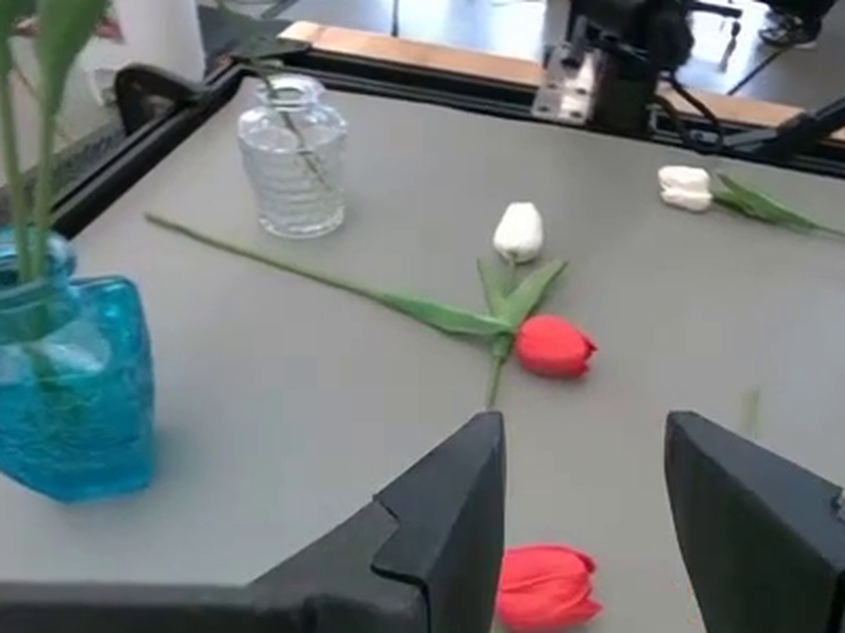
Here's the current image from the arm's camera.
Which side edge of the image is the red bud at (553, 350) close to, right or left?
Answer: right
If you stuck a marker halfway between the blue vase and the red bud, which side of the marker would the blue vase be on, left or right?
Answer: left
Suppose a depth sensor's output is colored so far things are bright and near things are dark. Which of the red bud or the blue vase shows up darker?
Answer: the blue vase
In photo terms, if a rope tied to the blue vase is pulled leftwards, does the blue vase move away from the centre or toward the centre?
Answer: away from the centre
